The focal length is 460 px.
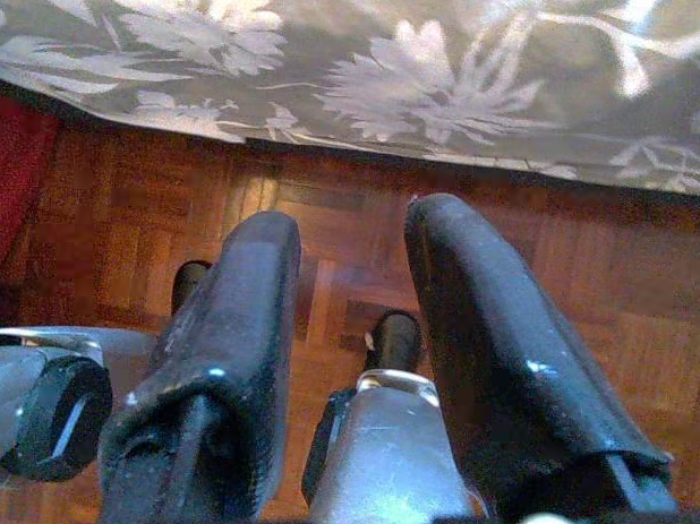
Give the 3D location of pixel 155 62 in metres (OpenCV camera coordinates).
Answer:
(-0.151, -0.155, 0.342)

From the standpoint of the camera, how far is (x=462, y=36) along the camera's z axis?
264mm

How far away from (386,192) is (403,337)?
0.211m

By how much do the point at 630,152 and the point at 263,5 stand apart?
32.6cm

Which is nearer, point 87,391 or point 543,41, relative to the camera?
point 543,41

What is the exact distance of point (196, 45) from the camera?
30.4cm

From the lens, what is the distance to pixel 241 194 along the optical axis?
0.676 meters

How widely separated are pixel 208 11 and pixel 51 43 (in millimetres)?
151

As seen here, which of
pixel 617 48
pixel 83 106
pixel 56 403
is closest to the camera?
pixel 617 48

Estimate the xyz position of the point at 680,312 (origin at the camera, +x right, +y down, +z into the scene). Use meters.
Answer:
(0.476, 0.073, 0.648)

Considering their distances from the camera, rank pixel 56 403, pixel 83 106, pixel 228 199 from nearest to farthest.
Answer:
1. pixel 56 403
2. pixel 83 106
3. pixel 228 199

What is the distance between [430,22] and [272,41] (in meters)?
0.103

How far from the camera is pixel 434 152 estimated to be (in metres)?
0.462

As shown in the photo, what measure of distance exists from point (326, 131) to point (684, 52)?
296 mm

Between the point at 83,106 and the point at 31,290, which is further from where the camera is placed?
the point at 31,290

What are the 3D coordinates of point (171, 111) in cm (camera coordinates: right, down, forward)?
(-19.0, -16.0, 47.0)

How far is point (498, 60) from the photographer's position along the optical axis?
0.276 meters

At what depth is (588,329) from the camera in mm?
667

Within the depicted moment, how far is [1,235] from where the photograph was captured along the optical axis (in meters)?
0.657

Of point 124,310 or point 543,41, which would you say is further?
point 124,310

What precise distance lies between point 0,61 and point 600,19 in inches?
18.33

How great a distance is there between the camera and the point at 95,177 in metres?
0.695

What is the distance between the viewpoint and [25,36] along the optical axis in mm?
328
